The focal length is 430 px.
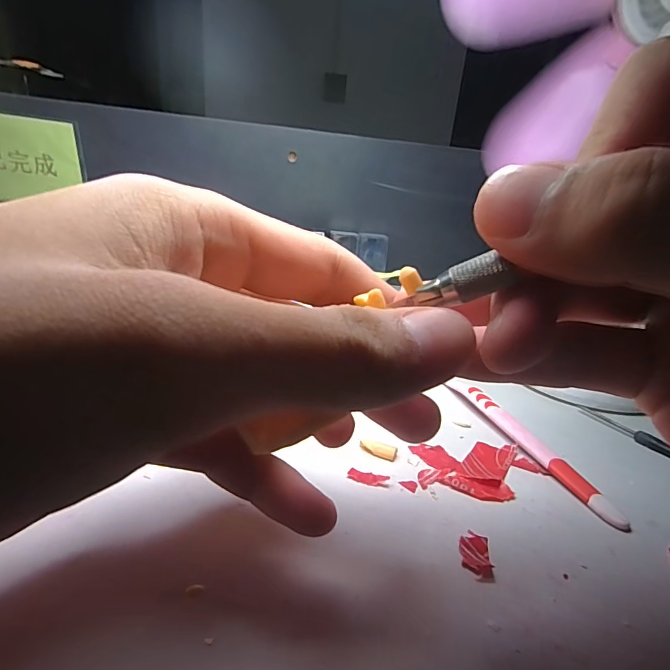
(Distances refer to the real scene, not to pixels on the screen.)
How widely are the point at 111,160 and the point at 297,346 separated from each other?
0.52m

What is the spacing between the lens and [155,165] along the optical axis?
498 mm

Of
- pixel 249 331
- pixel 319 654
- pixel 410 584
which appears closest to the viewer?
pixel 249 331

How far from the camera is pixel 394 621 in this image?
0.11 meters

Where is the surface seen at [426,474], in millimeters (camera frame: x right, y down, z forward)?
(37, 57, 170)

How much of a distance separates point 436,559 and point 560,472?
80 millimetres

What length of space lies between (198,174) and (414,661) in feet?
1.66

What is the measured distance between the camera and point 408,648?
99 millimetres

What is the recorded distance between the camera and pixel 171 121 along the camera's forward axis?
485 mm

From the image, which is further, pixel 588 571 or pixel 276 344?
pixel 588 571

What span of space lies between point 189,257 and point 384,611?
0.336ft

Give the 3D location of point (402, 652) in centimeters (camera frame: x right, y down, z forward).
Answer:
(1.7, 7.9, 9.8)

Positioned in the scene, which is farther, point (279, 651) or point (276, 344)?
point (279, 651)

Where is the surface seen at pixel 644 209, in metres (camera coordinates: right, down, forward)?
(0.047, -0.019, 0.069)

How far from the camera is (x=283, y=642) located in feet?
0.32

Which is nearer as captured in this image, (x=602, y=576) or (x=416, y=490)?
(x=602, y=576)

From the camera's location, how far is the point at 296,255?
0.11m

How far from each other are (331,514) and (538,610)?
0.07 metres

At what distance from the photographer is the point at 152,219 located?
0.08 m

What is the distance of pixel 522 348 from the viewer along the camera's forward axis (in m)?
0.09

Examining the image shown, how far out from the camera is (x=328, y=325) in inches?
2.98

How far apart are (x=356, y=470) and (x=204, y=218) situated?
0.11 m

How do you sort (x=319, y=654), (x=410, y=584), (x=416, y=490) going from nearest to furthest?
(x=319, y=654) → (x=410, y=584) → (x=416, y=490)
